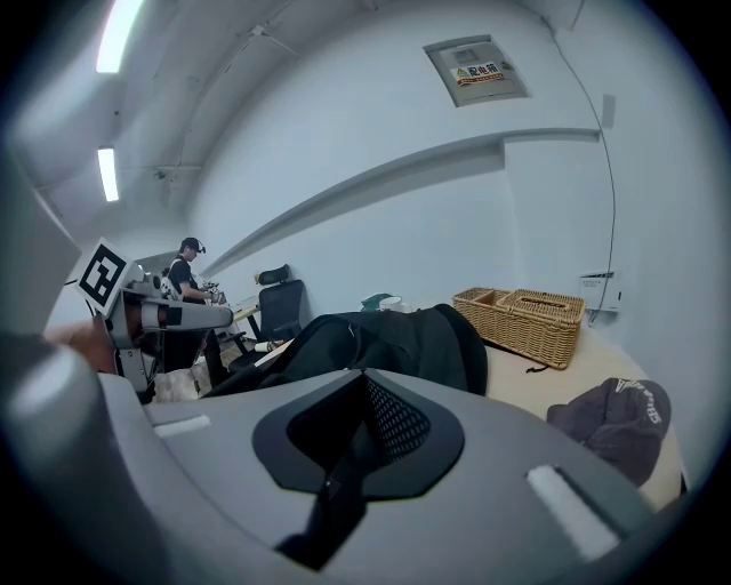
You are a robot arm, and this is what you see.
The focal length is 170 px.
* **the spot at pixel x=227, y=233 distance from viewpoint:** 178 cm.
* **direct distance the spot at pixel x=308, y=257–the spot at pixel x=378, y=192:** 80 cm.
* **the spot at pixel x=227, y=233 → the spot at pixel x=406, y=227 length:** 216 cm.
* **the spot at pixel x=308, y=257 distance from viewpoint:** 145 cm.
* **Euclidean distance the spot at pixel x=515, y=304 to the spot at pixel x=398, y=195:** 93 cm.
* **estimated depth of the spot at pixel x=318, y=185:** 105 cm.
